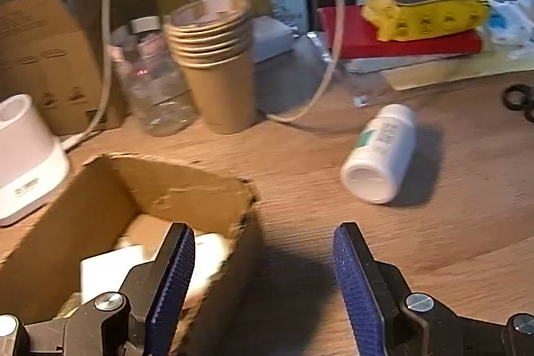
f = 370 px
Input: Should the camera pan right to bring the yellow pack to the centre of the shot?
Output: yes
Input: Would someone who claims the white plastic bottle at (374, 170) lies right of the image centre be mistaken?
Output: no
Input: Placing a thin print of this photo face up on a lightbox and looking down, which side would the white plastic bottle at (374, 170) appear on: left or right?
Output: right
